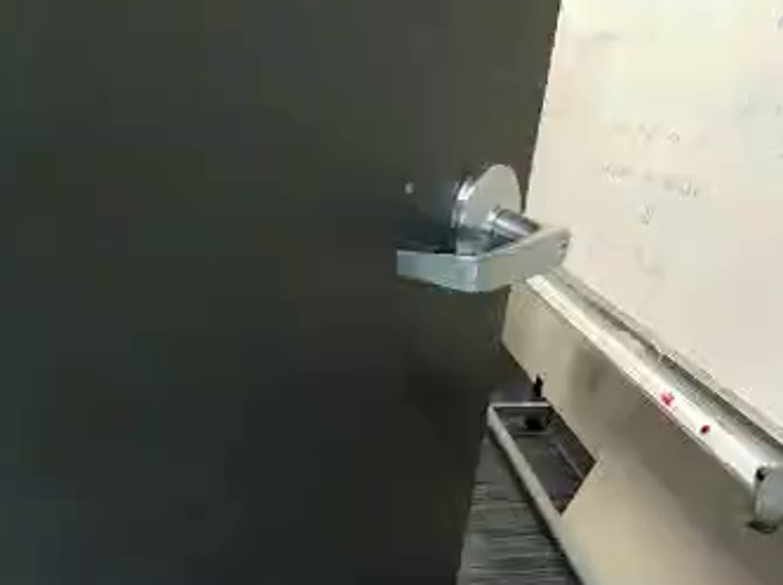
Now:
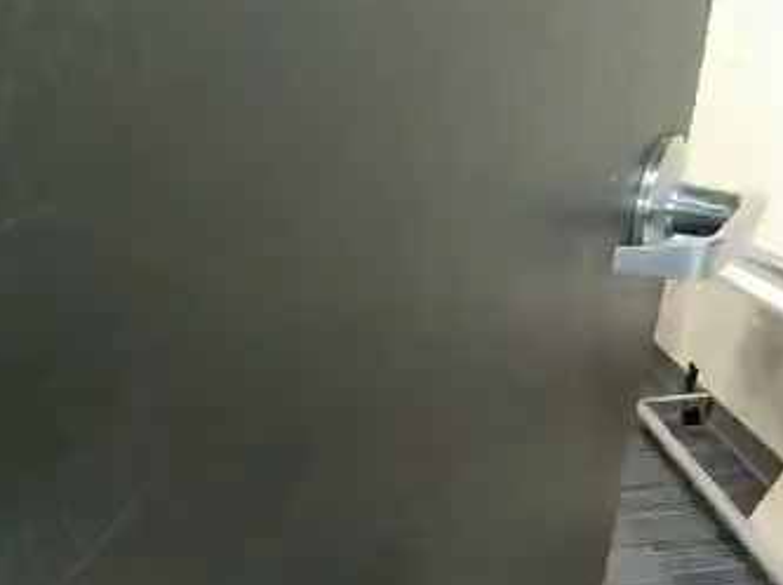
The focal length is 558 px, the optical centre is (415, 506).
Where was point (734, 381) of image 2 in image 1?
[566, 393]
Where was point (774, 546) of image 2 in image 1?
[578, 538]
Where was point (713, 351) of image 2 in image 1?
[553, 366]
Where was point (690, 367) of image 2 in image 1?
[537, 379]
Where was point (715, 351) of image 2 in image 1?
[555, 366]
